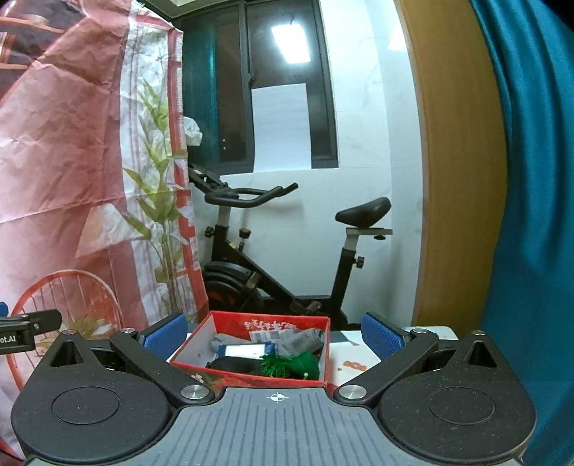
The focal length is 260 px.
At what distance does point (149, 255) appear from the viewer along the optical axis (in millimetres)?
831

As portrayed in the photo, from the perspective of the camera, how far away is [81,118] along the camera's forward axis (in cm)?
49.6

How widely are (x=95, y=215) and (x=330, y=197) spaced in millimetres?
1084

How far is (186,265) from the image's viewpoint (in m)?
1.054

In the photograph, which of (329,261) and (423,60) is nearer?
(423,60)

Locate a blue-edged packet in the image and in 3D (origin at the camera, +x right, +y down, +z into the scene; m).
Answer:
[248, 350], at (-0.058, 0.219, 0.567)

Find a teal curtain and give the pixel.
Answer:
(538, 215)

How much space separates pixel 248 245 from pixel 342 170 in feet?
2.149

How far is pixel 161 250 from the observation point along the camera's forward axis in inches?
35.46

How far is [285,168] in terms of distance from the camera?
147.3 cm

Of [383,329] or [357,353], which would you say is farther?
[357,353]

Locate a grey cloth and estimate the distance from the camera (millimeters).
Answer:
(305, 342), 575 millimeters

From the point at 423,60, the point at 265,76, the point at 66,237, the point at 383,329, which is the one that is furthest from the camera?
the point at 265,76

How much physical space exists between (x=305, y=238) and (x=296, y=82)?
0.931 metres

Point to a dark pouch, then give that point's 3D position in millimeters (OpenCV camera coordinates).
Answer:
[235,366], at (-81, 240, 522)

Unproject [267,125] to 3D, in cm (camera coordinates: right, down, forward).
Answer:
(-4.2, -73.7, 145.1)

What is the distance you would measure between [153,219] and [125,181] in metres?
0.184

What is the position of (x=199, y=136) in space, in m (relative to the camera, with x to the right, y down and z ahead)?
(-0.448, -0.685, 1.461)

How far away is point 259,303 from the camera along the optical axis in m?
1.255

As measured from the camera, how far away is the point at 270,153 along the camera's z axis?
148.3 centimetres

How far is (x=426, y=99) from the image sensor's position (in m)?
0.607

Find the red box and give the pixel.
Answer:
[215, 367]
